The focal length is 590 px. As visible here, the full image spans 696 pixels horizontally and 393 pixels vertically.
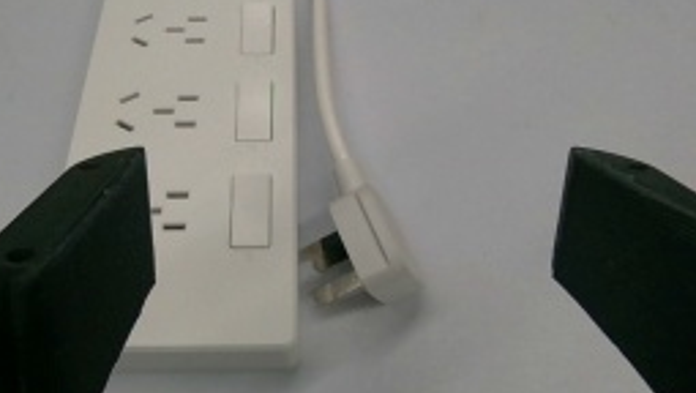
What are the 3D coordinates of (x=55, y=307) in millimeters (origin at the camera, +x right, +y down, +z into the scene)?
(-36, 14, 71)

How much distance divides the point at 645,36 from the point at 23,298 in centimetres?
30.6

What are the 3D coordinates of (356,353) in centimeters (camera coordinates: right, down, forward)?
(0.3, 5.5, 20.8)

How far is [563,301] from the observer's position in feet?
0.733

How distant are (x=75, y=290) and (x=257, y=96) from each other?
16.4 cm

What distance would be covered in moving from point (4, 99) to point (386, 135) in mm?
171

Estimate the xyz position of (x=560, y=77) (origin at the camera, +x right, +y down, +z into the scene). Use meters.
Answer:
(0.098, -0.055, 0.278)

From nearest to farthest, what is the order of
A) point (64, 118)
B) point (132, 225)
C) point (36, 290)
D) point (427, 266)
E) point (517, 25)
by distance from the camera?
point (36, 290)
point (132, 225)
point (427, 266)
point (64, 118)
point (517, 25)

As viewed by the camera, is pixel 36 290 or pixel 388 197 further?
pixel 388 197

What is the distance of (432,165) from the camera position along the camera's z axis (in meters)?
0.249

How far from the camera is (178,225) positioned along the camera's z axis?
0.669 feet

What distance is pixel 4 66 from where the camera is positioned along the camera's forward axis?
265 millimetres

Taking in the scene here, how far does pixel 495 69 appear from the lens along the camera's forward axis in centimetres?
27.7

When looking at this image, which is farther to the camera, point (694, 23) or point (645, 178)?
point (694, 23)

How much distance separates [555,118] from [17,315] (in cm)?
24.1

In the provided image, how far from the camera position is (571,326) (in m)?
0.219

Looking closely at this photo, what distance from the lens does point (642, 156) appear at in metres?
0.258

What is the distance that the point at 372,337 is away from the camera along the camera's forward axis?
21.1 centimetres

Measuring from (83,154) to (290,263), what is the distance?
9.0 cm

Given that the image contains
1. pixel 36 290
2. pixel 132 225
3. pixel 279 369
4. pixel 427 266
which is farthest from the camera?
pixel 427 266

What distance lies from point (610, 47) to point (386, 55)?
0.109 meters

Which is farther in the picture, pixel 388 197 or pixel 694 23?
pixel 694 23

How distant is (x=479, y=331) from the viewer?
0.216 meters
